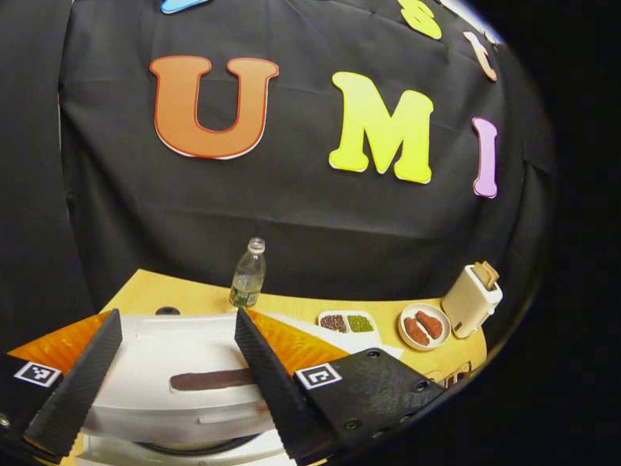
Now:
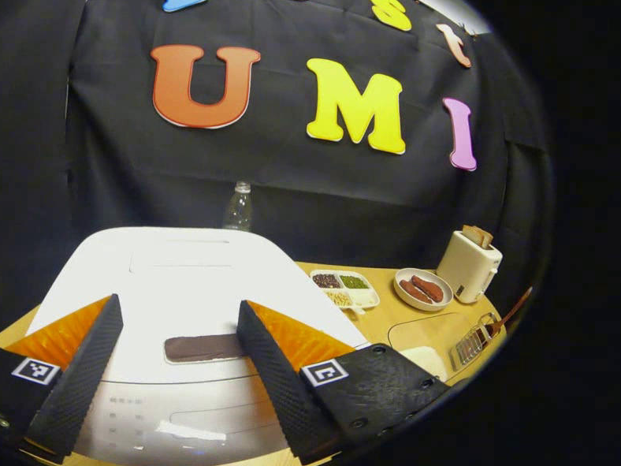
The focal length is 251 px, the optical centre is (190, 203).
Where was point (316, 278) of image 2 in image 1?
[324, 321]
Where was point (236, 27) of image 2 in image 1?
[248, 32]
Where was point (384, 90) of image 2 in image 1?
[414, 110]
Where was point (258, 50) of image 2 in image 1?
[276, 63]
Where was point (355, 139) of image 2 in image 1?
[381, 169]
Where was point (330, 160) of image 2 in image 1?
[352, 192]
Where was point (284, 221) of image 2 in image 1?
[298, 256]
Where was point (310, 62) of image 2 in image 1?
[335, 77]
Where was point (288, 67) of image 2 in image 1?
[310, 83]
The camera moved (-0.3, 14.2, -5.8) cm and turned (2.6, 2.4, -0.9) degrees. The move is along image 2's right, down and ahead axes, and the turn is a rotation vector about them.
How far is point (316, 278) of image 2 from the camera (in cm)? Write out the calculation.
In image 1: (324, 321)
Lens distortion: too large to triangulate
Depth ~ 49.0 cm
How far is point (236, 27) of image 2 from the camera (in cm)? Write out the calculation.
In image 1: (248, 32)
Lens distortion: too large to triangulate
Depth ~ 58.3 cm
